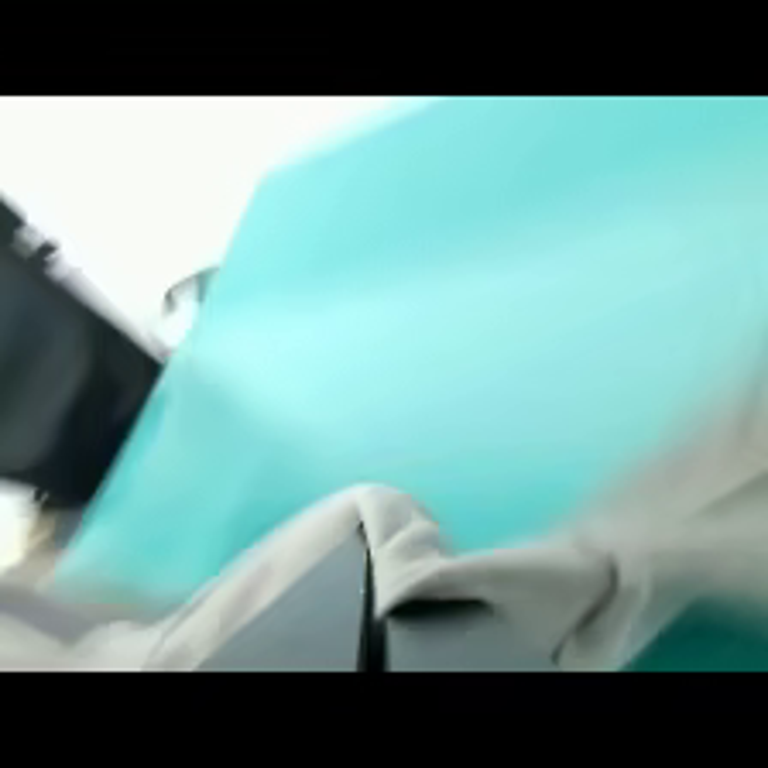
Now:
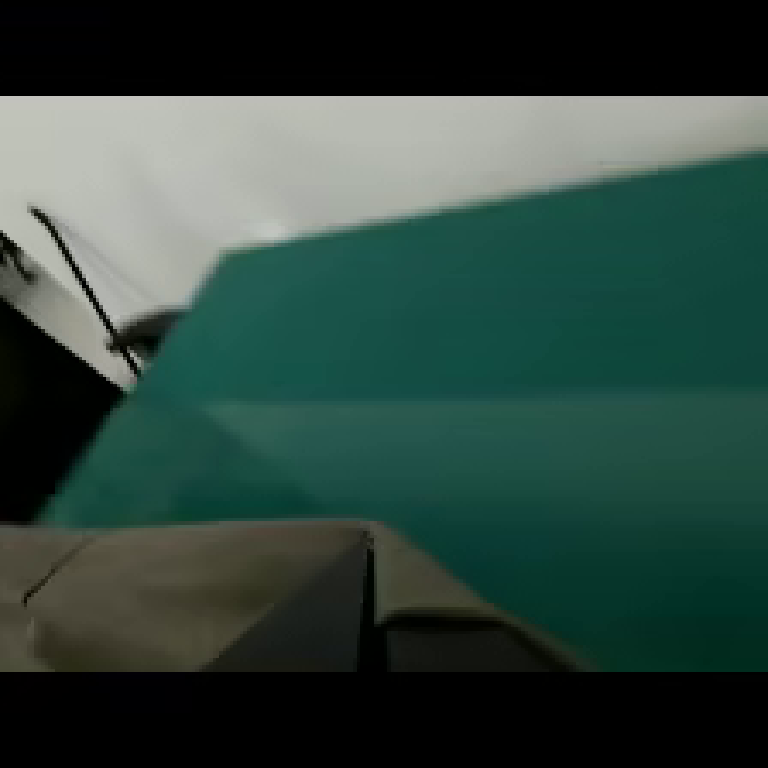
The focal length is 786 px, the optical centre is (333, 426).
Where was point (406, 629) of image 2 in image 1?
on the gripper
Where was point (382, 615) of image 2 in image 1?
on the gripper
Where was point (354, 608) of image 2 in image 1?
on the gripper
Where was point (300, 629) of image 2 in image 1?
on the gripper
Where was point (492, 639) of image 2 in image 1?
on the gripper
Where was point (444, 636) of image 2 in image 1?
on the gripper
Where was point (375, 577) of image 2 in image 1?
on the gripper
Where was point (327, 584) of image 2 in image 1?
on the gripper
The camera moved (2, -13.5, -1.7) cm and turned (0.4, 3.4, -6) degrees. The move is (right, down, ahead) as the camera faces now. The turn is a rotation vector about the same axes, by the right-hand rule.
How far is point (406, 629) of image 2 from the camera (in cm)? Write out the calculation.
Match in image 1: it moves with the camera, so can't triangulate
Depth by eye ≈ 11.6 cm
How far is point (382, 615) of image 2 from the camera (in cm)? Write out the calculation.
Match in image 1: it moves with the camera, so can't triangulate
Depth by eye ≈ 12.3 cm
